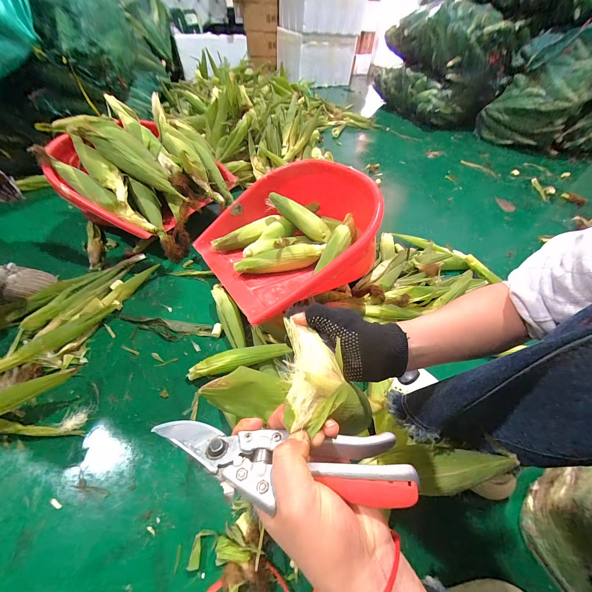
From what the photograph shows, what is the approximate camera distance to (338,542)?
0.143 m

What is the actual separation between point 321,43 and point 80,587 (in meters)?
3.051

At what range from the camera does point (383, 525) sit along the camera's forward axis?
0.166 meters

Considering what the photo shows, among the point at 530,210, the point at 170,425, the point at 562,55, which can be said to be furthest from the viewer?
the point at 562,55

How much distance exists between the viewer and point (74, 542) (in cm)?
37.8

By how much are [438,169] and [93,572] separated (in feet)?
5.758

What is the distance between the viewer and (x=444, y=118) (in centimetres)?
170.9

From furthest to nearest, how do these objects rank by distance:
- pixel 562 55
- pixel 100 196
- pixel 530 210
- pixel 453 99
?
pixel 453 99, pixel 562 55, pixel 530 210, pixel 100 196

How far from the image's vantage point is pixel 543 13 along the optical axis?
1.403m

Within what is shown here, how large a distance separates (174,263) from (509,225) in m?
1.280

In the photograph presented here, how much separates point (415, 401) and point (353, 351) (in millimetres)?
170

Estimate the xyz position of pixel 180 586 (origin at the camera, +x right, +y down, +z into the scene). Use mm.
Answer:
(-164, 410, 351)

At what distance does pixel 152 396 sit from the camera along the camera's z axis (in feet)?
1.695

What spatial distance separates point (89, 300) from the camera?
63.1 centimetres

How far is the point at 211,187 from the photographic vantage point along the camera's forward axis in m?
0.842

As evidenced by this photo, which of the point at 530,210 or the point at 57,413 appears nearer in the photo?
the point at 57,413

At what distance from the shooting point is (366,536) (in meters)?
0.156

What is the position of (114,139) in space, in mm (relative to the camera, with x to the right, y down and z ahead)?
(-507, -438, 695)

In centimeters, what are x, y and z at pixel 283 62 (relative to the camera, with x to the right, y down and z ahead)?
(-8.7, -165.3, 176.1)

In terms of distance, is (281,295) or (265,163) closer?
(281,295)

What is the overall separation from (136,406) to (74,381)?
0.156 metres

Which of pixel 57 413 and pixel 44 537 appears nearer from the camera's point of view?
pixel 44 537

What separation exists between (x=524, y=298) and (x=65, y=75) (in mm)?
1535
